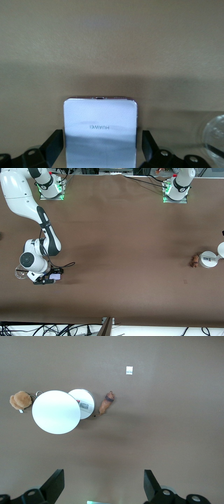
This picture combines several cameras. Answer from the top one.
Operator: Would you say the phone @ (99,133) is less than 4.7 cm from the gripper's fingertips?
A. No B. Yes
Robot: B
